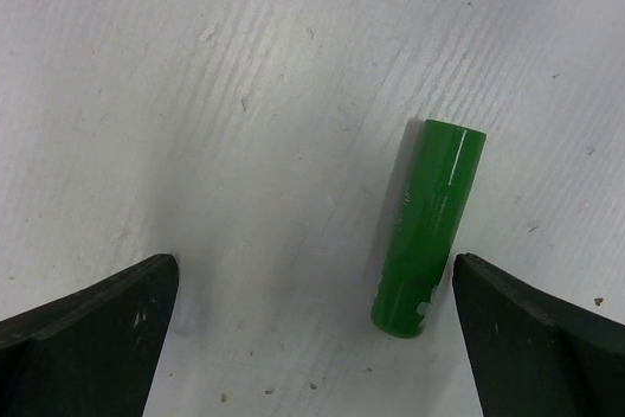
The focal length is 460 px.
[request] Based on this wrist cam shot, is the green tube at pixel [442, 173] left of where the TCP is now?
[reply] No.
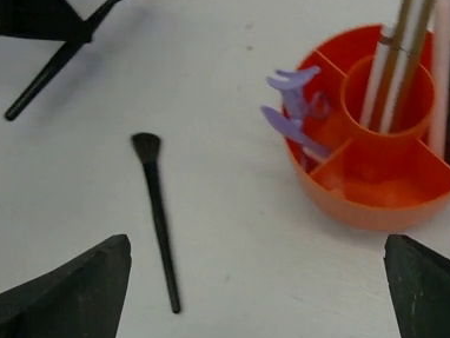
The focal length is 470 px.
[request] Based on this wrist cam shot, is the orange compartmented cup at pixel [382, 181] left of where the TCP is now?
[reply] No.
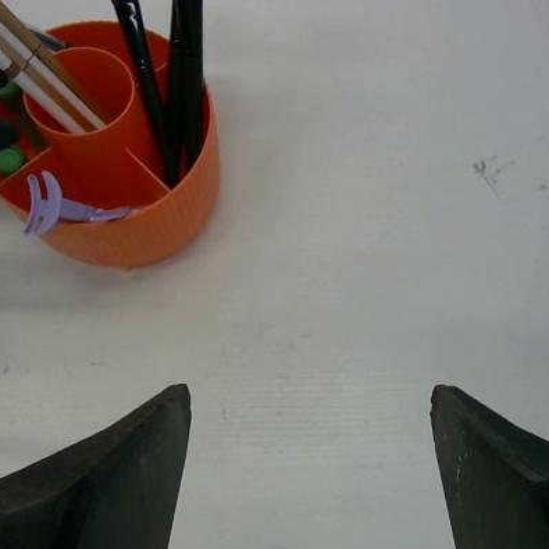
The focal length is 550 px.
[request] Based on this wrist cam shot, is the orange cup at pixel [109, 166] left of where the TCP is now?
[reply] Yes.
